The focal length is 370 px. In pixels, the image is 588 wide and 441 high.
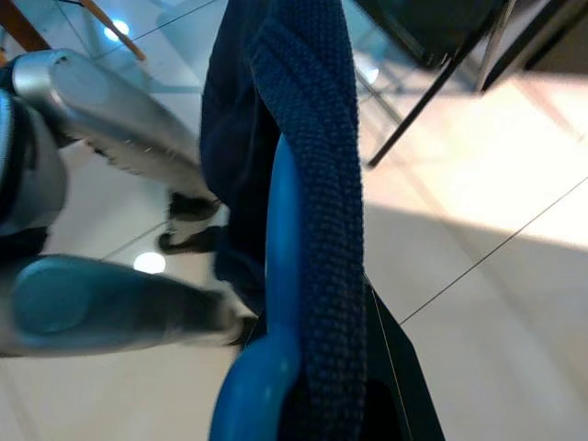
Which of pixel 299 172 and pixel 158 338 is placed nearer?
pixel 299 172

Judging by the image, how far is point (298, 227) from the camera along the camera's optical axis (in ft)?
0.211

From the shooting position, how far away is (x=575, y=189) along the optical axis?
3.109 feet

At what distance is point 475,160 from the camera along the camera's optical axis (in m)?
0.987

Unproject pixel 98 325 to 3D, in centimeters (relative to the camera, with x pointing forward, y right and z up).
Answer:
(33.7, -18.2, -9.9)

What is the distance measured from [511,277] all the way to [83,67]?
0.976m

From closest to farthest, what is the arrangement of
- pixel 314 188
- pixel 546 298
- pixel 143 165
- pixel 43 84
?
pixel 314 188
pixel 43 84
pixel 143 165
pixel 546 298

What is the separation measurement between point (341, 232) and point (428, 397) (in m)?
0.034

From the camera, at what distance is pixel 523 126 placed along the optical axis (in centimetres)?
100.9

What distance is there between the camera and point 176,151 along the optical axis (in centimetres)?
43.5

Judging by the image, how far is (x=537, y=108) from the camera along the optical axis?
1.015 metres

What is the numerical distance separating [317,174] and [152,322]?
0.401m

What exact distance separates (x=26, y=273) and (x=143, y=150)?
0.556 ft

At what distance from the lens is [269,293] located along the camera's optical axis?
0.066m

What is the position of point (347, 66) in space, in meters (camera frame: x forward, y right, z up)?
(0.074, 0.011, 0.031)

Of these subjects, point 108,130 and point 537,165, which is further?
point 537,165

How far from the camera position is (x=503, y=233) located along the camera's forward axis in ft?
3.073

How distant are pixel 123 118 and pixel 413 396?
1.227ft

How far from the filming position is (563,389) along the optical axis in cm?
84.5

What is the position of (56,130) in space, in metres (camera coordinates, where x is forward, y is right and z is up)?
(0.324, -0.214, 0.079)

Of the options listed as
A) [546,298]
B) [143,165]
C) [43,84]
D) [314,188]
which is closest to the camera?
[314,188]

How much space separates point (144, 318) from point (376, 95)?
2.848 feet
